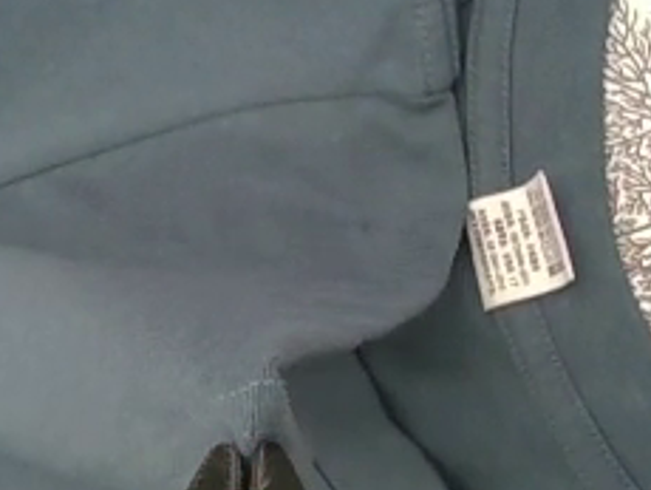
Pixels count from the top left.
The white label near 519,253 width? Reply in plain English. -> Maybe 0.020 m.
